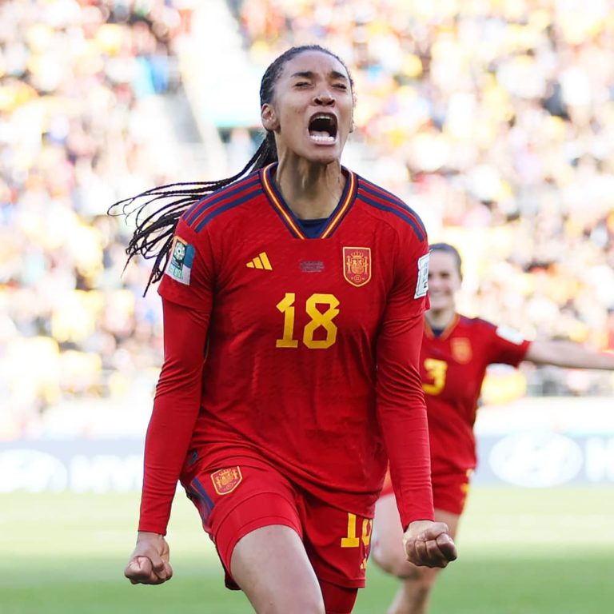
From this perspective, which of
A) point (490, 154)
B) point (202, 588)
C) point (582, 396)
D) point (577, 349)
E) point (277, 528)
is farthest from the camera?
point (490, 154)

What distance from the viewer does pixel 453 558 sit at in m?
8.48

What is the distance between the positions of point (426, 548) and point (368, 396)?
926 mm

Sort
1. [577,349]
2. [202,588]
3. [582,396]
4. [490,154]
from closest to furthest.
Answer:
[577,349] → [202,588] → [582,396] → [490,154]

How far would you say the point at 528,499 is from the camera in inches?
1315

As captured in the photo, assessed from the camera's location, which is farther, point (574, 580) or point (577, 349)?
point (574, 580)

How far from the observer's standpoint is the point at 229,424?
9195mm

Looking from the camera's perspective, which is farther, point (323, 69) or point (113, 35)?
point (113, 35)

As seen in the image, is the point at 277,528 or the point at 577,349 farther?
the point at 577,349

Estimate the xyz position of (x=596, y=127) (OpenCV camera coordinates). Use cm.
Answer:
(423, -263, 4166)

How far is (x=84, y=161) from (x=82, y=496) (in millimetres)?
8569

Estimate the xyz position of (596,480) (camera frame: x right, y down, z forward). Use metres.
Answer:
(3.47, 2.07, 34.03)

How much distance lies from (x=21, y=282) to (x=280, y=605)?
31440 millimetres

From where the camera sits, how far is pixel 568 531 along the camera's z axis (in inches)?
1089

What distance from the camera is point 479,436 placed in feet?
111

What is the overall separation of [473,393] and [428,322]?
2.00 feet

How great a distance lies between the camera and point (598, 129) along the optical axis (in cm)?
4159

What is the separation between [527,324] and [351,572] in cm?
2836

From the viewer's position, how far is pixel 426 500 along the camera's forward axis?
29.5ft

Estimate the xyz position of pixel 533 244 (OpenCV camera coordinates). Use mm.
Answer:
(3144, -870, 39469)

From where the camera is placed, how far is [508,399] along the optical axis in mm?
35125

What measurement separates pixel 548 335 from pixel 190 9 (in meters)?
11.2

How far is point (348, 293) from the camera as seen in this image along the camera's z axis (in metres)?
9.01
